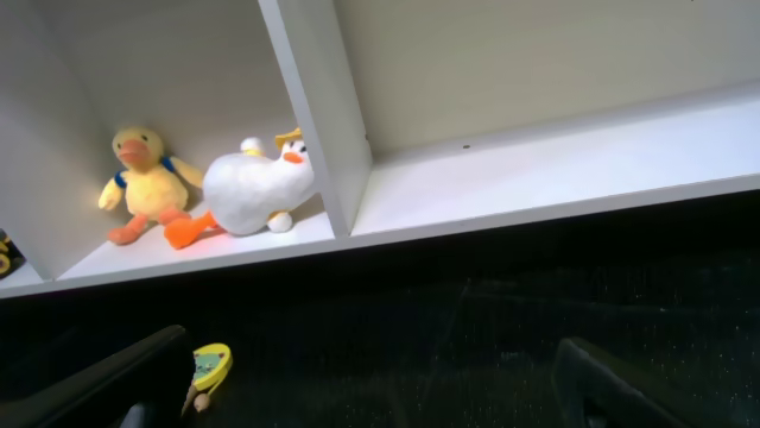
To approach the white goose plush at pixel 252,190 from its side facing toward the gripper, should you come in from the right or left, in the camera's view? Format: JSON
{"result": "right"}
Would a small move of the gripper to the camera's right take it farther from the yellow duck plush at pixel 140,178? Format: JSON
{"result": "yes"}
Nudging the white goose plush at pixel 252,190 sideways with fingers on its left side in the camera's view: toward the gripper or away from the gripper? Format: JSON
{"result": "toward the gripper"}
